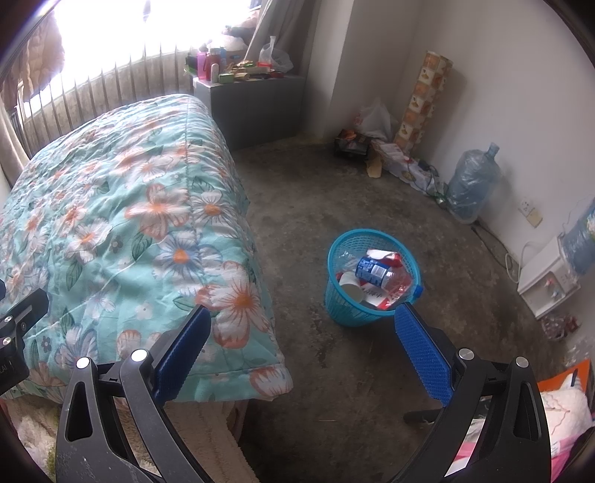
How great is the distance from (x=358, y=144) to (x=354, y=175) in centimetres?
19.4

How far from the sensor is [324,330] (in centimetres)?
65.3

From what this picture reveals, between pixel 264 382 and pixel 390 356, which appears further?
pixel 390 356

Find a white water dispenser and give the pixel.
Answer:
(547,279)

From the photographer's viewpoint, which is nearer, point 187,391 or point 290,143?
point 187,391

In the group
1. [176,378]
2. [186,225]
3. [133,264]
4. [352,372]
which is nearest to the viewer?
[176,378]

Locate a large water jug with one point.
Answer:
(470, 182)

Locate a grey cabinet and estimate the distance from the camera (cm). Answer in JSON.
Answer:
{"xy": [260, 108], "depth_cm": 103.1}

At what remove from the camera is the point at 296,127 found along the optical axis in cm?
129.4

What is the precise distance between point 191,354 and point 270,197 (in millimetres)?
912

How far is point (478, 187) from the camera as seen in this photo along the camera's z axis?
3.070 feet

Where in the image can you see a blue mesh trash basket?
[336,293]

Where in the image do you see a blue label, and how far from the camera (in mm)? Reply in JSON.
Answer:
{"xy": [376, 273], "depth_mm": 540}

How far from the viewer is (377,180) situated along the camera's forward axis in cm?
116.9

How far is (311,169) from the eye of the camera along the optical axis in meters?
1.132

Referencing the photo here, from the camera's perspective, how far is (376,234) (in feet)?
2.053

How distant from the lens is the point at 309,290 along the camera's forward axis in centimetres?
72.4

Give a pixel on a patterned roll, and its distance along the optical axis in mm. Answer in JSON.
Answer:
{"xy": [424, 100], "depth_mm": 981}

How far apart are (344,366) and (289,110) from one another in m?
1.278

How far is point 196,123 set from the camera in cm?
32.0

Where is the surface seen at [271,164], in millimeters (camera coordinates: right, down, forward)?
(-166, -409, 1107)

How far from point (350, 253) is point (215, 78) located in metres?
1.019

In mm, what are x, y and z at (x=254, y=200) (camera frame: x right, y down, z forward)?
(-206, -184, 930)
